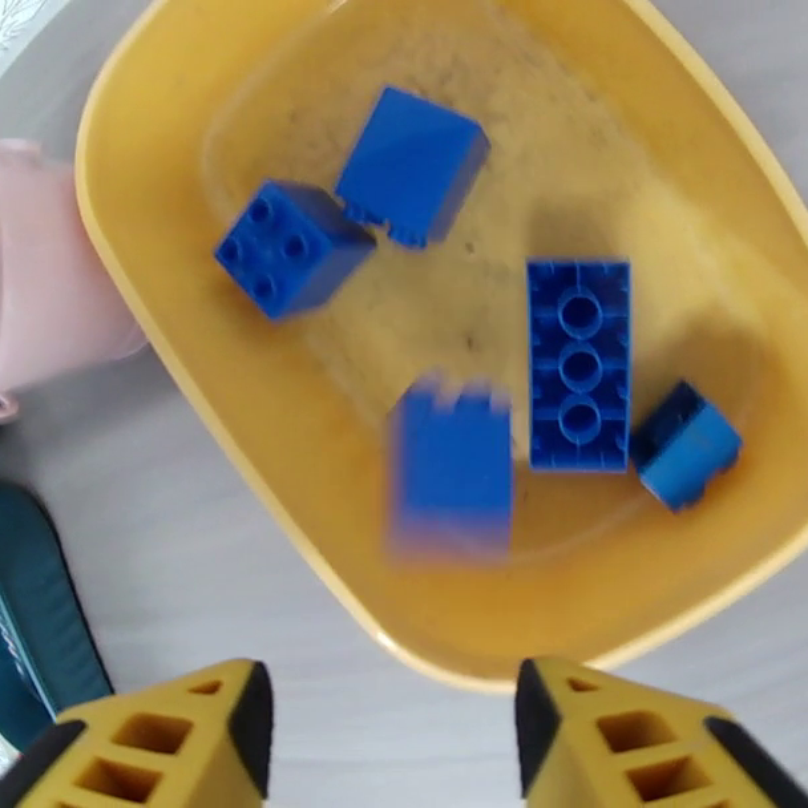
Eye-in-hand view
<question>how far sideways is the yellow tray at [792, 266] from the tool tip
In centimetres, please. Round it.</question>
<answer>10 right</answer>
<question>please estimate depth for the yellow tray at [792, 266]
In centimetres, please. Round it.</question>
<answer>11</answer>
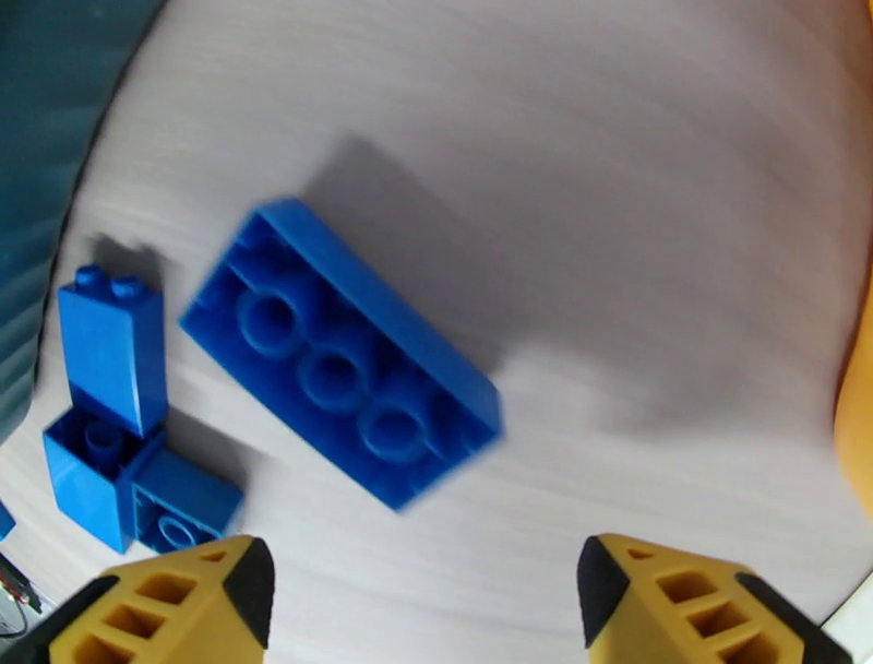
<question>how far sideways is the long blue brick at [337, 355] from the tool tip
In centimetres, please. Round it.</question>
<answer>2 left</answer>
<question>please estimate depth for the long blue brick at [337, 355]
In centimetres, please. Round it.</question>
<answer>9</answer>
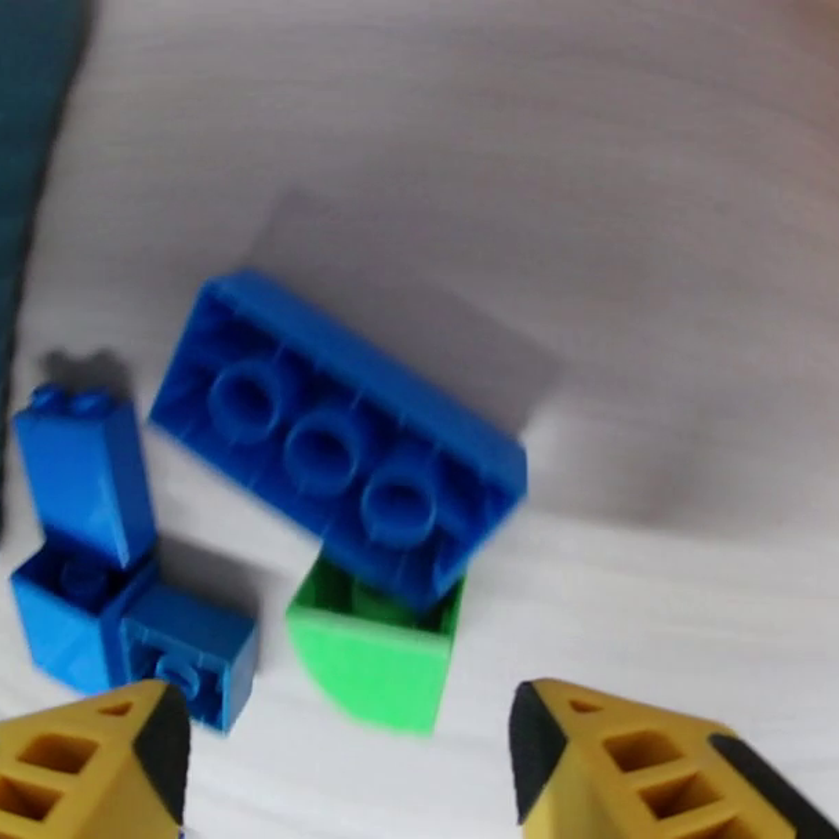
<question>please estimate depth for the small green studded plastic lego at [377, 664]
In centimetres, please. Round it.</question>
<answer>10</answer>
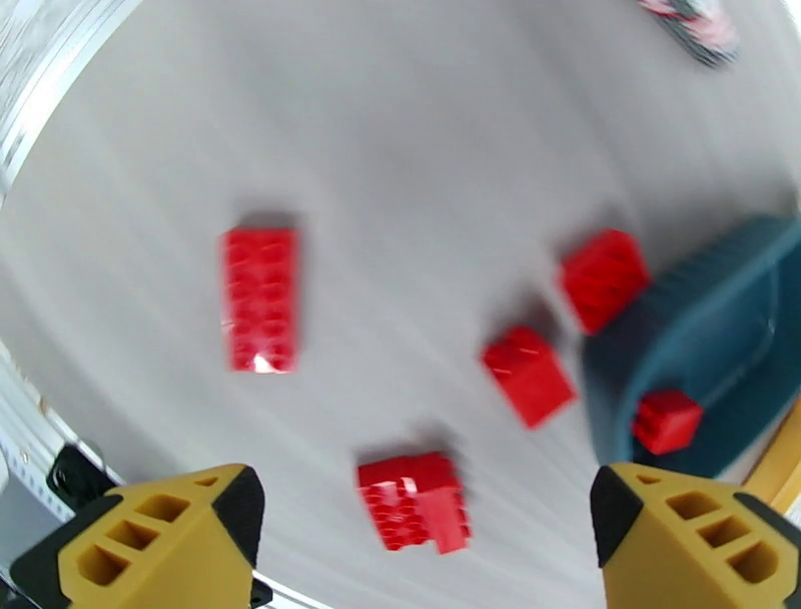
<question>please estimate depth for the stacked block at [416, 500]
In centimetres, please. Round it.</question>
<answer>21</answer>
